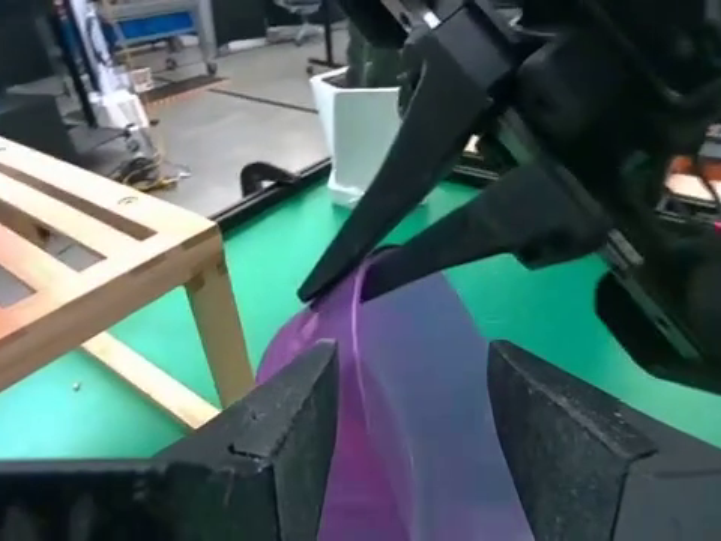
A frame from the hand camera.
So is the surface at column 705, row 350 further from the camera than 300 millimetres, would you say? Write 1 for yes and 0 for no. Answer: 0
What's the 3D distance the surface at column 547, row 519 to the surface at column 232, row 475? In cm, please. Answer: about 5.7 centimetres
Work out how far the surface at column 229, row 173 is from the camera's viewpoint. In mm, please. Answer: about 2903 millimetres
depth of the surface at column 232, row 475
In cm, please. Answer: about 4.8 centimetres
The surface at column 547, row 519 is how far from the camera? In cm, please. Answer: about 7.8 centimetres
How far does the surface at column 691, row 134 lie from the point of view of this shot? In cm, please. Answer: about 11.8 centimetres
